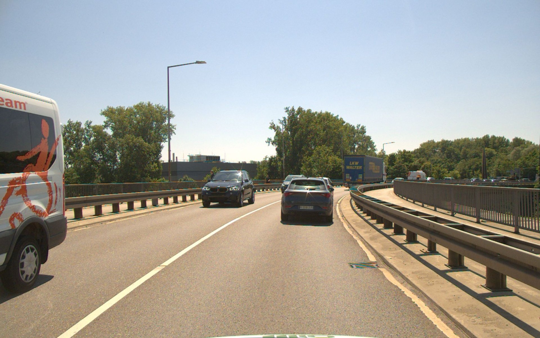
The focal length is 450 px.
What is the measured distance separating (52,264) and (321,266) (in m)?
4.15

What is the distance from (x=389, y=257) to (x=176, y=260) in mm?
3788

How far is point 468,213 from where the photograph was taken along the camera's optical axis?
45.4 ft

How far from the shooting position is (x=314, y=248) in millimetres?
9501

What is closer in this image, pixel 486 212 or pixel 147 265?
pixel 147 265

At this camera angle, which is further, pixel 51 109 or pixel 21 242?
pixel 51 109

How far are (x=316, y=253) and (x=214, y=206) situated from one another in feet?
47.9

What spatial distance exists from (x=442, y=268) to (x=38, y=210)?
5806 millimetres

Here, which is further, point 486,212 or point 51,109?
point 486,212

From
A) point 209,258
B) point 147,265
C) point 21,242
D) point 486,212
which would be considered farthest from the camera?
point 486,212

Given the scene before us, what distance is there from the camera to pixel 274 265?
769 cm

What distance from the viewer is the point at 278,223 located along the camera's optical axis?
14262 millimetres

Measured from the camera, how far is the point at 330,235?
11785 mm

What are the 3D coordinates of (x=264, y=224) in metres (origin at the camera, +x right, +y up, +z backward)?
(-0.32, -1.74, -14.27)

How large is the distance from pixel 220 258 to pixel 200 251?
30.6 inches

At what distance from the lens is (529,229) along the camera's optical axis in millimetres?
9980

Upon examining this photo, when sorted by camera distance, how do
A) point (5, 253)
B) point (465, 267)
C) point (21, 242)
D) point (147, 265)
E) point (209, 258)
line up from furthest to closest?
point (209, 258) > point (147, 265) > point (465, 267) > point (21, 242) > point (5, 253)

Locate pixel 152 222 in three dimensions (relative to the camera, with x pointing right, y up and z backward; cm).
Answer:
(-383, -169, -1429)

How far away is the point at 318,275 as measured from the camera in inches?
277

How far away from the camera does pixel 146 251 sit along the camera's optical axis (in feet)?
29.5

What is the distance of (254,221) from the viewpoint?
15.2 metres

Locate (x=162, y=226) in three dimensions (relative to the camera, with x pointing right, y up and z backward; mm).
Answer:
(-3284, -1676, -13301)

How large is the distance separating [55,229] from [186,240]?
13.3 ft
